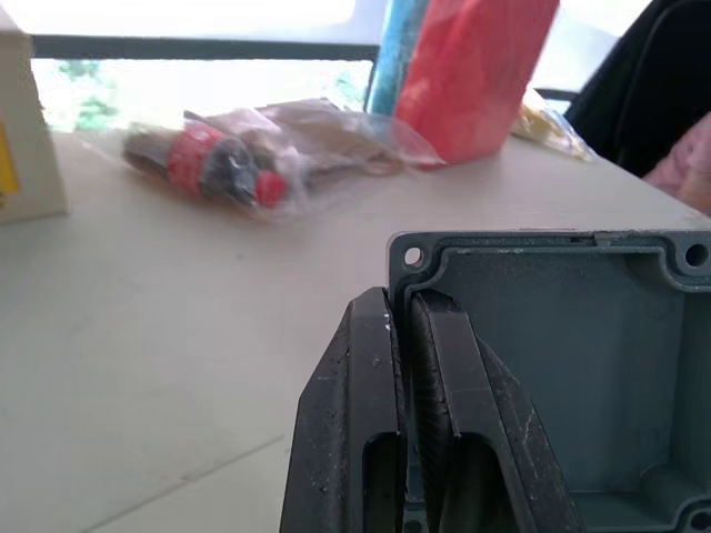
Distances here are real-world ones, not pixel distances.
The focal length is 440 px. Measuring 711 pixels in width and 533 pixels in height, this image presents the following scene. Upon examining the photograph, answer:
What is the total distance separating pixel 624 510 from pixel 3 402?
0.279 m

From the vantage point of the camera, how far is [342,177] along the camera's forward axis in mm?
463

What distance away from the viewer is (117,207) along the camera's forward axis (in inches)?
14.69

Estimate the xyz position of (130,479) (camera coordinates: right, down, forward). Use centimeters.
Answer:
(-11.0, 10.4, 20.8)

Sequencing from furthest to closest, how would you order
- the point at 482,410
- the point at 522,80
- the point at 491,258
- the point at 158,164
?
the point at 522,80 > the point at 158,164 > the point at 491,258 > the point at 482,410

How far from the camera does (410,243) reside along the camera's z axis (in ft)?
0.297

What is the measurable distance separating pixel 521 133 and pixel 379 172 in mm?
314

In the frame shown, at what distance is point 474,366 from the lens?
0.219 feet

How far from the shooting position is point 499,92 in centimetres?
51.3

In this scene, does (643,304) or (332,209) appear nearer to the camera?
(643,304)

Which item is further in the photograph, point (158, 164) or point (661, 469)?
point (158, 164)

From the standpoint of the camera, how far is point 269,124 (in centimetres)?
41.9

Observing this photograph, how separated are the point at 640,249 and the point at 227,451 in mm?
210

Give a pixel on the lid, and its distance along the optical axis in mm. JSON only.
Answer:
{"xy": [577, 356], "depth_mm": 105}

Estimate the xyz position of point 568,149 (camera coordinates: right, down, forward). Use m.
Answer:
(0.328, -0.179, 0.674)

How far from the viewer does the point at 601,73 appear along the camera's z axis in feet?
3.259

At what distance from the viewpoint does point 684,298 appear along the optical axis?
0.343 feet

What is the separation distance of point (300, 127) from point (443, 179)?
182mm
